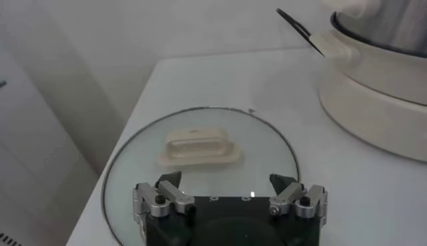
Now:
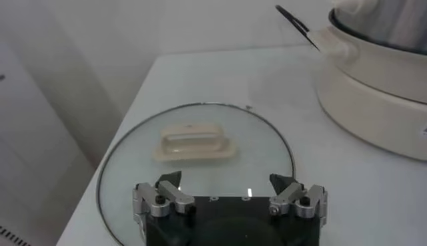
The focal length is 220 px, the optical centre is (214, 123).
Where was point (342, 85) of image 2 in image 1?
[345, 88]
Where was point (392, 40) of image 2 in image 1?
[394, 43]
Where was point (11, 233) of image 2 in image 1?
[14, 239]
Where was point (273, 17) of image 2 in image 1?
[274, 20]
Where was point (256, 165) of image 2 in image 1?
[260, 169]
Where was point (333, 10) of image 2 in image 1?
[335, 14]
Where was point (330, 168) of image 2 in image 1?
[334, 171]
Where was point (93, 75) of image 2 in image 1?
[95, 79]
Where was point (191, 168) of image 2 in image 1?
[195, 173]
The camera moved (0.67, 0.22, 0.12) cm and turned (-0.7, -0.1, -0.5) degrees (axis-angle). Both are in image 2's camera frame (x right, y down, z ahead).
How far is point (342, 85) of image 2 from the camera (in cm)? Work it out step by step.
Match in image 1: (345, 88)
Lens distortion: small
Corrected for the turn = (345, 88) rotated by (0.7, 0.1, 0.5) degrees = (346, 86)
Parallax in x = 346 − 342 = 4 px, too small to triangulate
Depth ≈ 34.0 cm
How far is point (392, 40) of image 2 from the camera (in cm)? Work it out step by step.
Match in image 1: (394, 43)
Lens distortion: small
Corrected for the turn = (394, 43) rotated by (0.7, 0.1, 0.5) degrees = (396, 41)
Parallax in x = 396 − 392 = 4 px, too small to triangulate
Depth ≈ 25.6 cm
